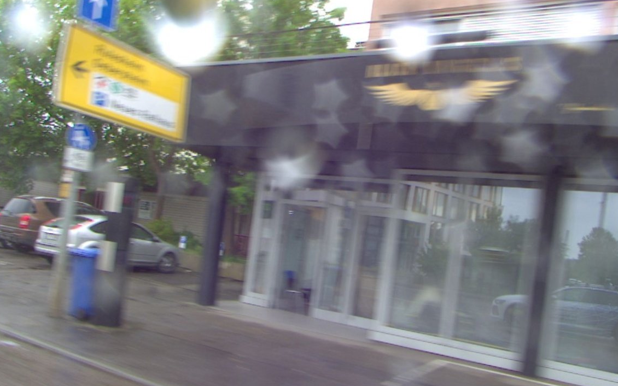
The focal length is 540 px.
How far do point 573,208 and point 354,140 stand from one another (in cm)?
336

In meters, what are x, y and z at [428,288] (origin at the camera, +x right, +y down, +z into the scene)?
(2.04, 1.58, 9.09)

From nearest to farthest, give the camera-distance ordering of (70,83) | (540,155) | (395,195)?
(540,155) → (70,83) → (395,195)

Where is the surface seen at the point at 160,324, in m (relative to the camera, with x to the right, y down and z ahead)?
(-2.48, 2.12, 8.88)

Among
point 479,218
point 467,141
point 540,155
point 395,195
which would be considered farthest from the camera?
point 395,195

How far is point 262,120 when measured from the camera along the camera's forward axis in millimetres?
10398

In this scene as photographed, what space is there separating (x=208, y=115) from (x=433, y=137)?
4.04 meters

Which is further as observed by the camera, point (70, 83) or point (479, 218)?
point (479, 218)

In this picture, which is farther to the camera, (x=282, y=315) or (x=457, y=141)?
(x=282, y=315)

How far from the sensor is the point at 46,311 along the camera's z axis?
840 centimetres

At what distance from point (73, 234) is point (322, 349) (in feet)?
28.2

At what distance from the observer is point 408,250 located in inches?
363

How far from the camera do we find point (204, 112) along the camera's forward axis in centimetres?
953

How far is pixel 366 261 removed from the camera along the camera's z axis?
10787 mm

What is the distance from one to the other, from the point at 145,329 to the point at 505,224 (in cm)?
593

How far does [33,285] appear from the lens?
36.0ft

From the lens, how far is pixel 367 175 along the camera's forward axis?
10.9 meters

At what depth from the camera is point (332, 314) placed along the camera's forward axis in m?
10.8

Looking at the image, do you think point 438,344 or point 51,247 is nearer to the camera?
point 438,344

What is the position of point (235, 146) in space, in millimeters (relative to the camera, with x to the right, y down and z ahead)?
(-1277, -757, 9540)

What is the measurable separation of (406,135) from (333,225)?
142 inches

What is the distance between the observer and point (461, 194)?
8.65m

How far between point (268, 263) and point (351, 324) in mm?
2323
